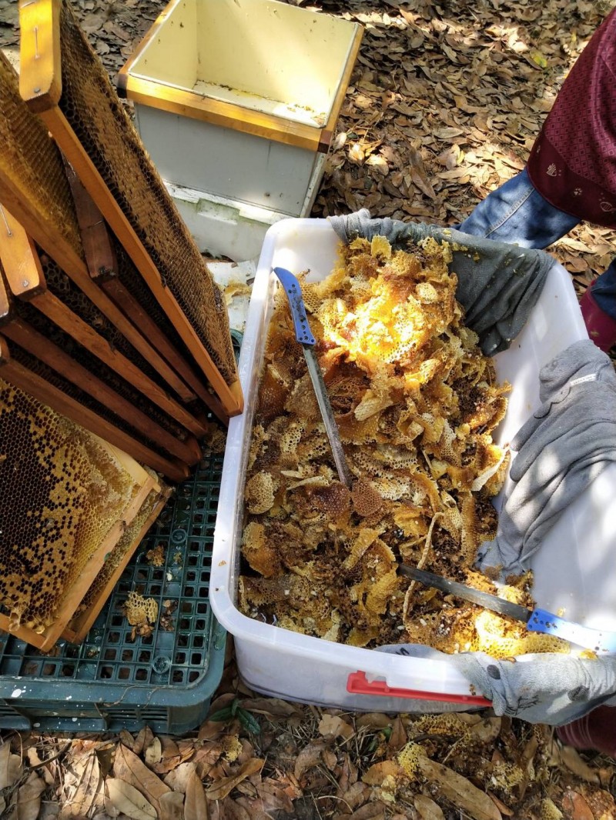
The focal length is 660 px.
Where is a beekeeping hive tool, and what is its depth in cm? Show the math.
Position in the image: (315, 369)
Endpoints: (282, 268), (349, 488)
Size in the image = √((349 - 282)² + (488 - 268)²) = 230 px
Physical size ≈ 31.8 cm
Depth = focal length · physical size / size in the image = 660 · 31.8 / 230 = 91.3 cm
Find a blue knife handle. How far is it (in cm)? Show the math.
Position in the image: (296, 306)
Endpoints: (282, 268), (309, 345)
Size in the image = √((309 - 282)² + (345 - 268)²) = 82 px
Physical size ≈ 11.6 cm
Depth = focal length · physical size / size in the image = 660 · 11.6 / 82 = 93.4 cm
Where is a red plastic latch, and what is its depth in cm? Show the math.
Position in the image: (416, 695)
Endpoints: (346, 683), (491, 705)
Size in the image = √((491 - 346)² + (705 - 683)²) = 147 px
Physical size ≈ 15.8 cm
Depth = focal length · physical size / size in the image = 660 · 15.8 / 147 = 70.9 cm
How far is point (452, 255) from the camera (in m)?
1.00
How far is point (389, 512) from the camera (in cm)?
88.8
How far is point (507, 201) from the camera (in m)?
1.12
